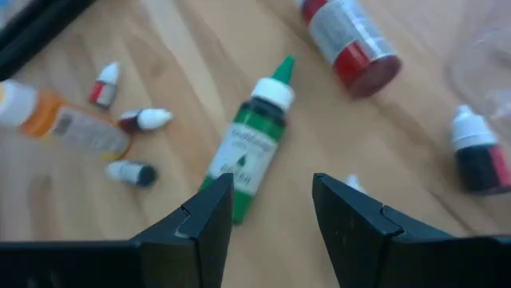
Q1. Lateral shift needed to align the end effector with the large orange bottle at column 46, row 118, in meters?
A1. About 0.152 m to the left, I think.

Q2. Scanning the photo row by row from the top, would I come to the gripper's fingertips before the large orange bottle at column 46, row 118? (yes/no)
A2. No.

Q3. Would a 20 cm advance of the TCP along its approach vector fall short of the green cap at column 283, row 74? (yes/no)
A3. No.

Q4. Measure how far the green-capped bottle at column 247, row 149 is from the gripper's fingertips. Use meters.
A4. 0.061 m from the fingertips.

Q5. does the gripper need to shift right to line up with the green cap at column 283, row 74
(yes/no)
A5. Yes.

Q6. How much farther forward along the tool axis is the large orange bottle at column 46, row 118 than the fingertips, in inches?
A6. The large orange bottle at column 46, row 118 is 2.9 in ahead.

